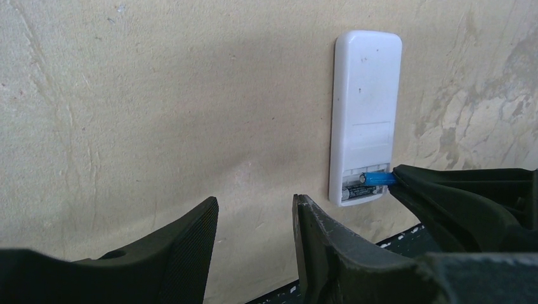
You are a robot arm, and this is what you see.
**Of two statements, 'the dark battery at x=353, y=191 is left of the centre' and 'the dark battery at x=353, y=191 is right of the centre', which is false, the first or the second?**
the first

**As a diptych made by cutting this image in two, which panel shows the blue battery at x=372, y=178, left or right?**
right

